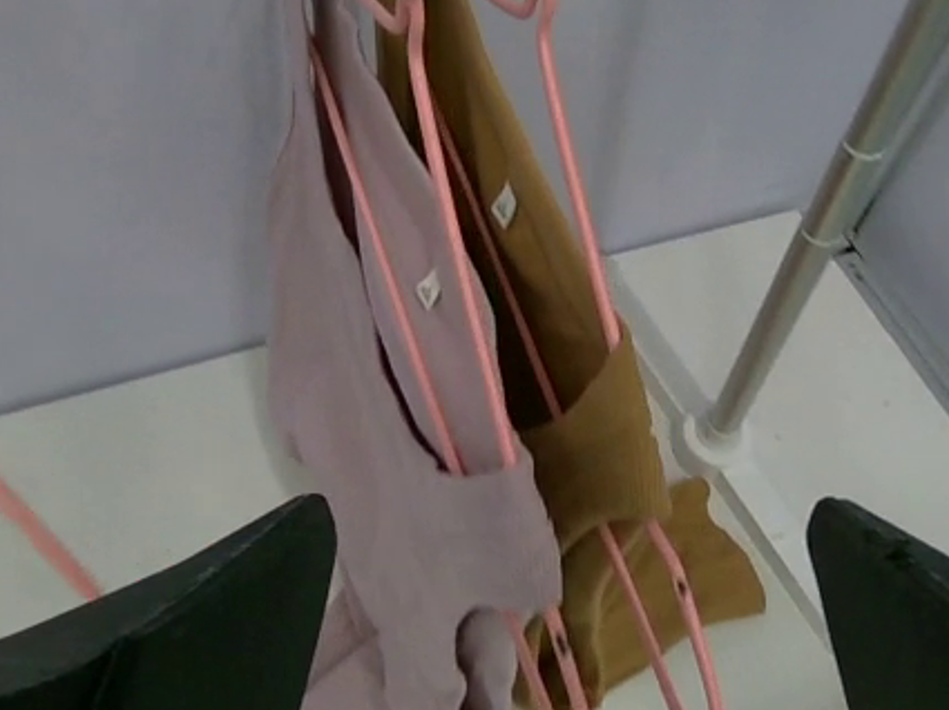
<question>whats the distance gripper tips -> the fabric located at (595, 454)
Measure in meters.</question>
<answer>0.12 m.</answer>
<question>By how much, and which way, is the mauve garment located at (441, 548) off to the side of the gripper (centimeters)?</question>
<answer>Left: 5 cm.</answer>
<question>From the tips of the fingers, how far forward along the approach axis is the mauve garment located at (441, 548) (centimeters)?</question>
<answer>8 cm.</answer>
